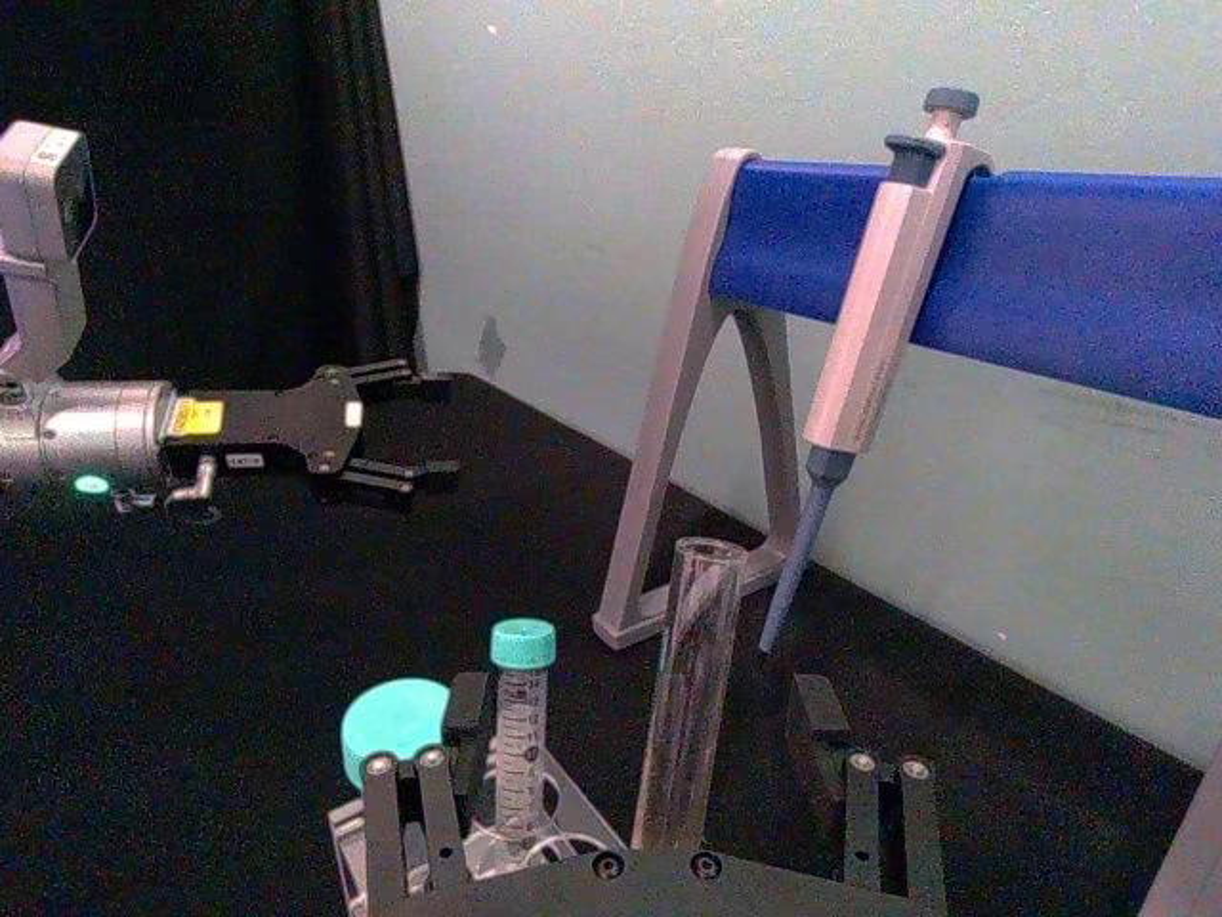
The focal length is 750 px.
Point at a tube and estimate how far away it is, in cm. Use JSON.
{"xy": [682, 696], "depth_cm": 18.5}
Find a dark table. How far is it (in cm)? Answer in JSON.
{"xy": [230, 631], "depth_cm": 44.9}
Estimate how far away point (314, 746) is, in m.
0.366
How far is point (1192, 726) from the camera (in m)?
0.364
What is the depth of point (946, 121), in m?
0.267
